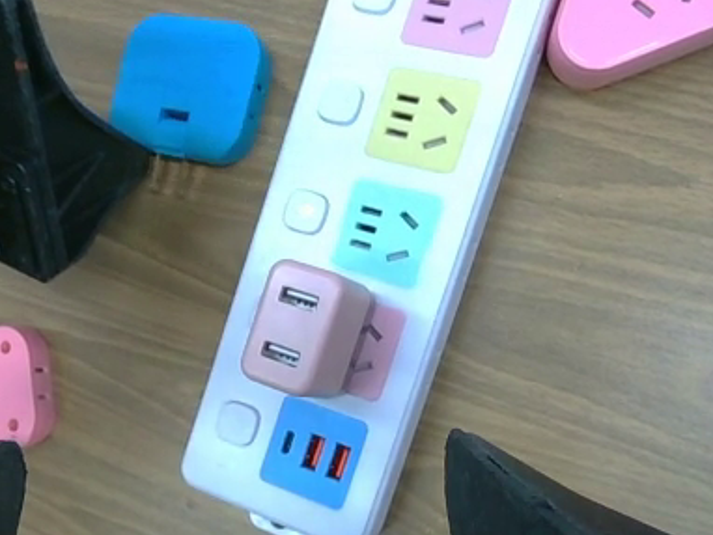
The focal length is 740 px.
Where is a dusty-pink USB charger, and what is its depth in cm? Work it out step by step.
Position in the image: (305, 327)
Opposite edges: (283, 393), (329, 273)
Apparent size = √((329 − 283)² + (393 − 273)²) = 129 px
True size ≈ 4.0 cm
Distance = focal length × true size ÷ apparent size = 740 × 4.0 ÷ 129 = 22.9 cm
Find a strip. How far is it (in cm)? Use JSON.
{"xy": [404, 150], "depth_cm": 26.3}
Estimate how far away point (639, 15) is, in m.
0.24
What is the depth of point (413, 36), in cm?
26.2
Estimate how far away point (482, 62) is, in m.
0.25
